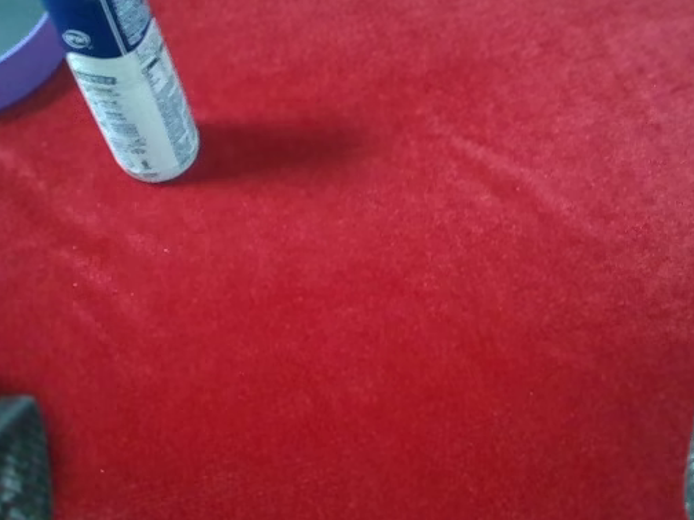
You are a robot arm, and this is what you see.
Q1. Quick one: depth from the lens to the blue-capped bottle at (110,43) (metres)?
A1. approx. 0.402 metres

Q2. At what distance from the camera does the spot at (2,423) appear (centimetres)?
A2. approx. 11.0 centimetres

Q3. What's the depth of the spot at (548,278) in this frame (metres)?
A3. approx. 0.431 metres

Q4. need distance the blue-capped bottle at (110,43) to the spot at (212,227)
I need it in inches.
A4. approx. 4.6 inches

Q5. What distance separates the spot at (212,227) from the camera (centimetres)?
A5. approx. 47.0 centimetres

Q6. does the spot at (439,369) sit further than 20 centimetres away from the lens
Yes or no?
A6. yes

